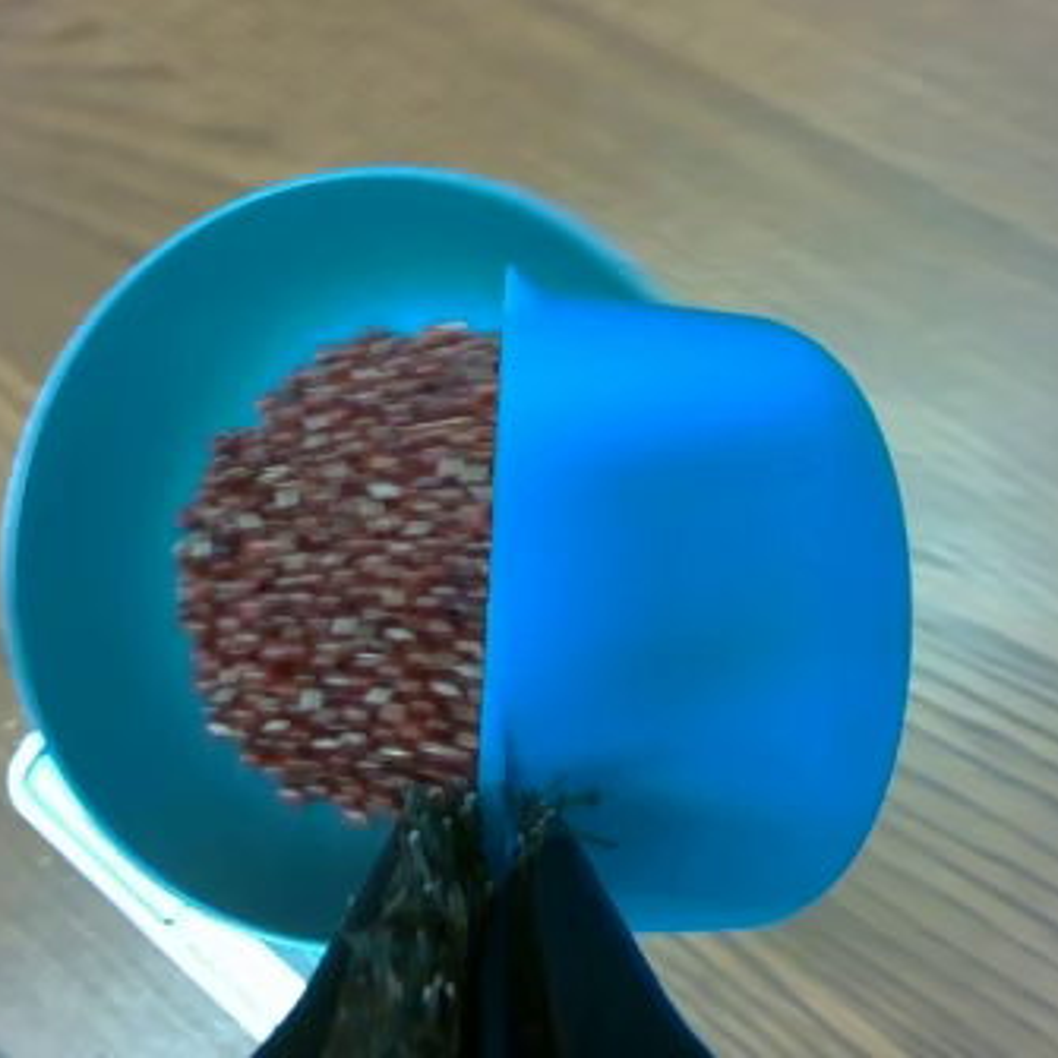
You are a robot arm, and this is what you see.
The object referred to as the smooth blue plastic scoop seen at (x=696, y=667) is roughly 7 cm long.
The camera's distance to the blue bowl seen at (x=352, y=251) comes out to 26 cm.
The z-distance from the camera to the white scale seen at (x=254, y=974) is 30 cm.
